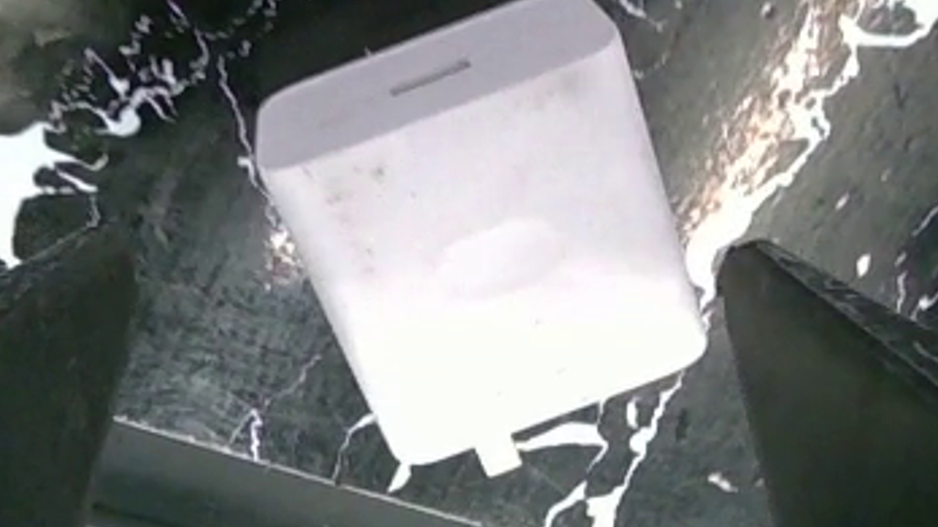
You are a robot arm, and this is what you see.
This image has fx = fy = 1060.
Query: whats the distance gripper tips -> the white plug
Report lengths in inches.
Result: 0.3 inches
